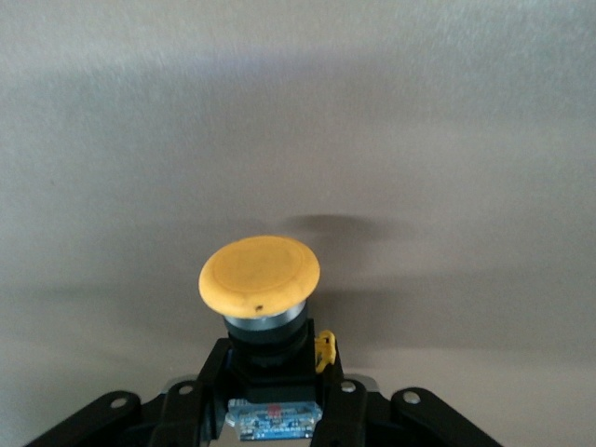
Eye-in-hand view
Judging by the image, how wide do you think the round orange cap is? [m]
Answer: approx. 0.040 metres
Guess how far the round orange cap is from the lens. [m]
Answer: approx. 0.116 metres
